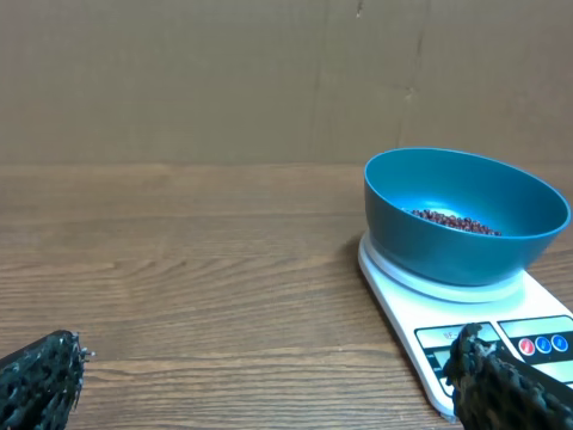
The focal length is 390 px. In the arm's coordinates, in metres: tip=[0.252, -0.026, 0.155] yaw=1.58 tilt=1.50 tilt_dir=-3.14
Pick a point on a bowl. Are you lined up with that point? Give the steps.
Bowl: at (466, 215)
Where the gripper would land, going straight down: below the picture
Error right in the picture: about 0.213 m
Error up in the picture: about 0.288 m
Picture right, in the arm's axes = (cos(yaw), sin(yaw)) = (cos(1.58), sin(1.58)) = (-0.009, 1.000)
Picture up, in the arm's axes = (-sin(yaw), cos(yaw)) = (-1.000, -0.009)
Move = error right * picture right + error up * picture up = 0.213 * (-0.009, 1.000) + 0.288 * (-1.000, -0.009) = (-0.290, 0.210) m
Target = tip + move = (0.252, -0.026) + (-0.290, 0.210) = (-0.038, 0.184) m
Length of the move = sqrt((-0.290)^2 + 0.210^2) = 0.358 m
Lined up (within 0.02 m)? 0.358 >= 0.02, so no
